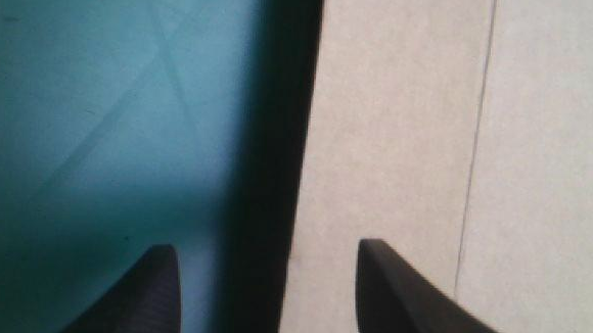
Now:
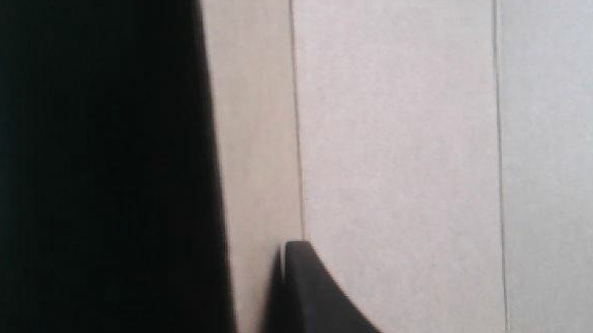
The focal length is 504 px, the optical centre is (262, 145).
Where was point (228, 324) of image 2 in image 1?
on the gripper
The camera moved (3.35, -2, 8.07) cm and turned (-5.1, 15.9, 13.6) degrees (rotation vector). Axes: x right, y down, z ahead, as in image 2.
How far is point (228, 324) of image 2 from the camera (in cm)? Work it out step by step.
In image 1: it moves with the camera, so can't triangulate
Estimated depth ≈ 8.1 cm
